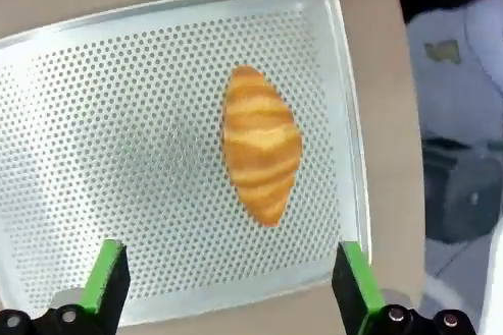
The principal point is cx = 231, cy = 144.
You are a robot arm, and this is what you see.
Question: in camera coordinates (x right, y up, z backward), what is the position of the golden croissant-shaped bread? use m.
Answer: 0.024, 0.000, -0.305

